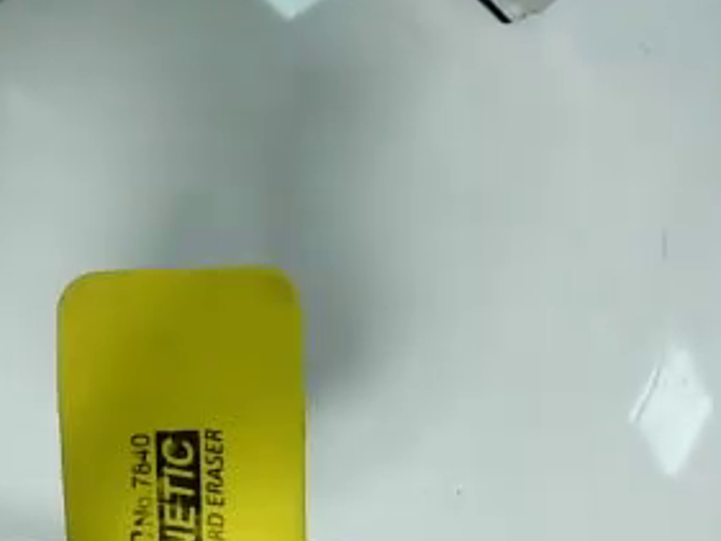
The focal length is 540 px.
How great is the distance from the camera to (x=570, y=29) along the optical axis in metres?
0.273

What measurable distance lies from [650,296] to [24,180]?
292 millimetres

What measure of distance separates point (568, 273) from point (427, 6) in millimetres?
139

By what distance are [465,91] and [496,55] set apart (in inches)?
1.31

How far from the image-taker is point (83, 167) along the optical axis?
0.605 ft

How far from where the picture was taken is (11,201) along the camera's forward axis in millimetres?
174

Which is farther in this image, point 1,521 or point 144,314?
point 1,521

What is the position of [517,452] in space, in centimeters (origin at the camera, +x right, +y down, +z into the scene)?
(7.0, 7.3, 21.4)

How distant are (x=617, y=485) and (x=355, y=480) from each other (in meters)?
0.137

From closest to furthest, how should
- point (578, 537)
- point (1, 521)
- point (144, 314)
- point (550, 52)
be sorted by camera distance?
1. point (144, 314)
2. point (1, 521)
3. point (578, 537)
4. point (550, 52)

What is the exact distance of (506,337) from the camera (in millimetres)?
221

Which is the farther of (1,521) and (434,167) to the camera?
(434,167)

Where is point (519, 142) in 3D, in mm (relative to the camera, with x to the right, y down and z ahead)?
(77, -59, 242)

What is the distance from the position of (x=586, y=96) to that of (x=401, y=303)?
0.161 meters

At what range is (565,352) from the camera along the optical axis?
0.750ft

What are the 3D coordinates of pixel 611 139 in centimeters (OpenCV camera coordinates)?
(13.9, -7.0, 26.3)

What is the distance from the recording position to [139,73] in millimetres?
198

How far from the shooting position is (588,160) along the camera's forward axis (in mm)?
254

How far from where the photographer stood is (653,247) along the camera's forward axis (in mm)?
258

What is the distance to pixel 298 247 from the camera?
0.202 m

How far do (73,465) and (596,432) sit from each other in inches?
8.78

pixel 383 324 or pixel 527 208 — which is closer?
pixel 383 324

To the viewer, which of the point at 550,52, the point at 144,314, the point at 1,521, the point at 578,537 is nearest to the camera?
the point at 144,314
